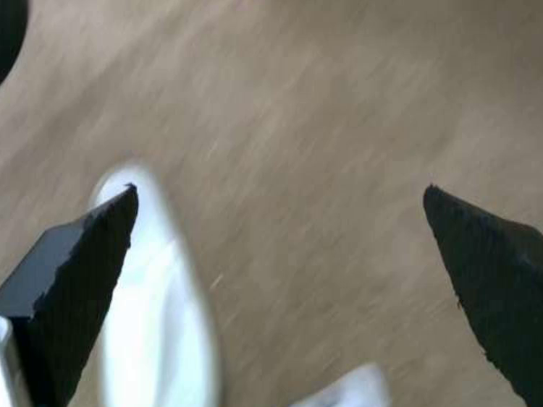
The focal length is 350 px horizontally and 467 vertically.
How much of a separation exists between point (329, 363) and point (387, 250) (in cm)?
11.3

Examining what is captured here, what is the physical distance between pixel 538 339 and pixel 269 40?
19.28 inches

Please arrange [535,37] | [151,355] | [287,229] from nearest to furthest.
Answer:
[151,355] < [287,229] < [535,37]

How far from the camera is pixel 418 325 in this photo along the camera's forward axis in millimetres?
342

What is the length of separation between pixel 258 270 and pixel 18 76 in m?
0.445

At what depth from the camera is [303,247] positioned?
14.90 inches

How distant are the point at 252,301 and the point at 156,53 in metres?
0.334

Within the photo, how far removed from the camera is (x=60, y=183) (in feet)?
1.381

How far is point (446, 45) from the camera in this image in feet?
1.653

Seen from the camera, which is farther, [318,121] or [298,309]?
[318,121]

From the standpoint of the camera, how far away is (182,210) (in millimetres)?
401

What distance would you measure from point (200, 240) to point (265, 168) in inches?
4.06

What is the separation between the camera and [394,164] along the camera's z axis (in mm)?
420

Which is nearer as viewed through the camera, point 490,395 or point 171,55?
point 490,395

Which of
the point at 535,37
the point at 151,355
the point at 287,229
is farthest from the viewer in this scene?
the point at 535,37

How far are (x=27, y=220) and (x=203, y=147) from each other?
222mm

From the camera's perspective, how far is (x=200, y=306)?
34.9cm

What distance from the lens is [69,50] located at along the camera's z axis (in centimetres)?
52.5

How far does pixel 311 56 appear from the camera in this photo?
501mm

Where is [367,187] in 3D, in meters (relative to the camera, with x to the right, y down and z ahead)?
(0.110, -0.014, 0.408)

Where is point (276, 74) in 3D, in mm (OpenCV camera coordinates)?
(6, -137, 488)

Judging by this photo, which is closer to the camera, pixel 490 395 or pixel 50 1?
pixel 490 395

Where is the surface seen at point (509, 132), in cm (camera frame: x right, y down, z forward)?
(29.1, -6.5, 43.5)
